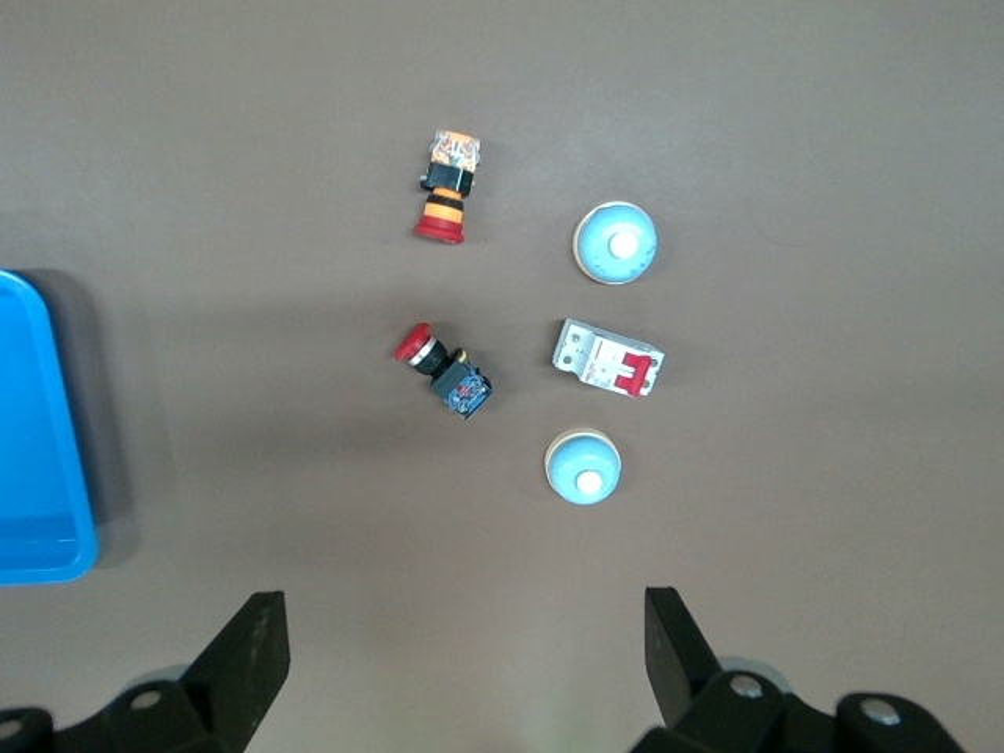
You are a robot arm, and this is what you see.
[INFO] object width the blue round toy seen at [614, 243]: 6cm.
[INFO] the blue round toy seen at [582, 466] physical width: 6cm.
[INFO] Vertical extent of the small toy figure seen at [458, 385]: 3cm.
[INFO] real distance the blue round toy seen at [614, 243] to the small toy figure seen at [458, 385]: 16cm.
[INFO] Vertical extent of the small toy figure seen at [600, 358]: 7cm.
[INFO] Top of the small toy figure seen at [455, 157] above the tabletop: 3cm.
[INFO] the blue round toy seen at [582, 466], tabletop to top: 4cm.
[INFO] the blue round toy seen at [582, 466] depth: 49cm.
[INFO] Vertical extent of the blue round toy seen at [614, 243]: 4cm.
